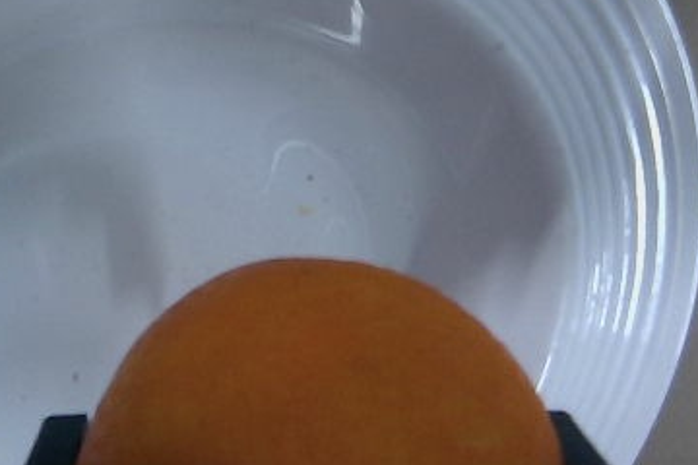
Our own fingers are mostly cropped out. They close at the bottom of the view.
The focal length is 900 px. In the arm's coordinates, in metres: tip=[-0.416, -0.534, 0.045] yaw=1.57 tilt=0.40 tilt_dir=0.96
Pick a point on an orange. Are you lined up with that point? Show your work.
Orange: pixel (317, 429)
Spot straight below the gripper: (266, 400)
Gap right in the picture ≈ -0.010 m (as if seen from straight overhead; perspective puts the point's pixel right of the landing spot)
Gap up in the picture ≈ 0.030 m (as if seen from straight overhead; perspective puts the point's pixel below the landing spot)
Picture right, in the arm's axes = (cos(yaw), sin(yaw)) = (cos(1.57), sin(1.57)) = (0.001, 1.000)
Picture up, in the arm's axes = (-sin(yaw), cos(yaw)) = (-1.000, 0.001)
Move = gap right × picture right + gap up × picture up = -0.010 × (0.001, 1.000) + 0.030 × (-1.000, 0.001) = (-0.030, -0.010) m
New position = tip + move = (-0.416, -0.534) + (-0.030, -0.010) = (-0.446, -0.544) m
Length of the move = √((-0.030)² + (-0.010)²) = 0.032 m
Lined up (within 0.02 m)? 0.032 ≥ 0.02, so no
